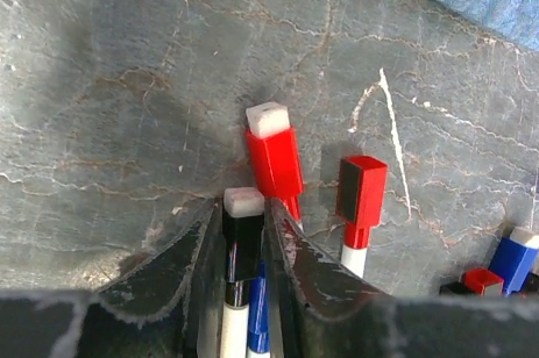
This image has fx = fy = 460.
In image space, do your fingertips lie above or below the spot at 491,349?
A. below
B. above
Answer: B
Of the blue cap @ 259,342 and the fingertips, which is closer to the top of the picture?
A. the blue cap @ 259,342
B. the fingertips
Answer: B
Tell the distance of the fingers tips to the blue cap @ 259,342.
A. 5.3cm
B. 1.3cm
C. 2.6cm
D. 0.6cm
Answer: A
